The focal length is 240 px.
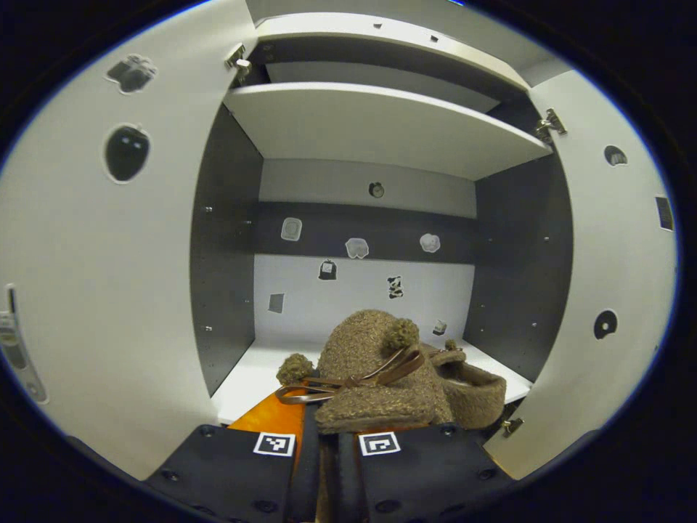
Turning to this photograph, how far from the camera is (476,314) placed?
1.561 feet

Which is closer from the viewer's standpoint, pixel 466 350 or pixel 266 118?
pixel 266 118

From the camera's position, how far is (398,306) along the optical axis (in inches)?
19.43

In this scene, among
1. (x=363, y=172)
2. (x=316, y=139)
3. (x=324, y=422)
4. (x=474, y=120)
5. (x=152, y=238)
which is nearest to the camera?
(x=324, y=422)

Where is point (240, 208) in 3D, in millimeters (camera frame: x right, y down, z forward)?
(-180, -102, 353)

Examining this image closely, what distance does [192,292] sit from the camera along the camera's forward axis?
213 millimetres

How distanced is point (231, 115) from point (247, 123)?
0.137 ft

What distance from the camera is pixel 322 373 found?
13.8cm

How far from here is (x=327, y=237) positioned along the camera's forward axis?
1.536 ft

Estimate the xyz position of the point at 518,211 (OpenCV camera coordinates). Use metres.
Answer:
(0.342, -0.113, 0.361)

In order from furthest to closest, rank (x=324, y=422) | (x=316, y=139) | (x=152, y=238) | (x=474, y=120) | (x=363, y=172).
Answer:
(x=363, y=172)
(x=316, y=139)
(x=474, y=120)
(x=152, y=238)
(x=324, y=422)

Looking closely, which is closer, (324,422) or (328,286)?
(324,422)

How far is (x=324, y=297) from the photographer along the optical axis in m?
0.476

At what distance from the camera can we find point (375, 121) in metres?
0.291

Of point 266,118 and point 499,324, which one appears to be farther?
point 499,324

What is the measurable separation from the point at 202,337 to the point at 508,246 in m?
0.553

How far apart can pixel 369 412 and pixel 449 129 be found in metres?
0.394

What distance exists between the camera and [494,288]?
16.98 inches

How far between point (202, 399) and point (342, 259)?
37.8 centimetres

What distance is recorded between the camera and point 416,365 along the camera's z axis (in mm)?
115

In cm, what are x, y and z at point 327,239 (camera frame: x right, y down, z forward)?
(-4.3, -5.1, 46.8)

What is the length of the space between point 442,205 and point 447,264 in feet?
0.498

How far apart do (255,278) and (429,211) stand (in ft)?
1.351
